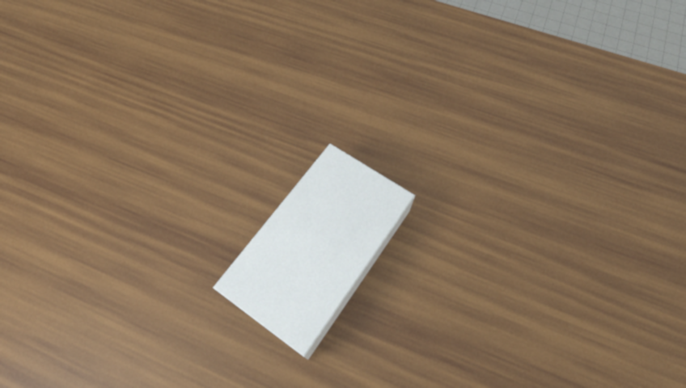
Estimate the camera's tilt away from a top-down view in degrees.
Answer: ~24°
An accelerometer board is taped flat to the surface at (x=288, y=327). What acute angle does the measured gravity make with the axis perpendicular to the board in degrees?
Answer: ~0°
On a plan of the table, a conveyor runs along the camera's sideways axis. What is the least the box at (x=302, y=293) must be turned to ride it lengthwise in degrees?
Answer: ~55°
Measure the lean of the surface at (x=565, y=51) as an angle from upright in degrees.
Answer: ~90°
